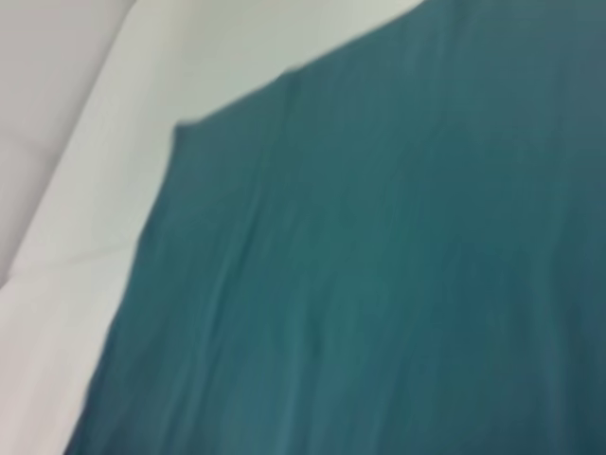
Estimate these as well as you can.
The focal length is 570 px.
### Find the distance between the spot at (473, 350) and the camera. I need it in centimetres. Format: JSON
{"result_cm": 33.1}

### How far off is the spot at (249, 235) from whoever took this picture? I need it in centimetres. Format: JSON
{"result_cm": 52.7}

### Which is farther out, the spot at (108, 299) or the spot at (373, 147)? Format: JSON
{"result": "spot at (108, 299)"}

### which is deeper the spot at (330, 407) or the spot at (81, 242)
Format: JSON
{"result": "spot at (81, 242)"}

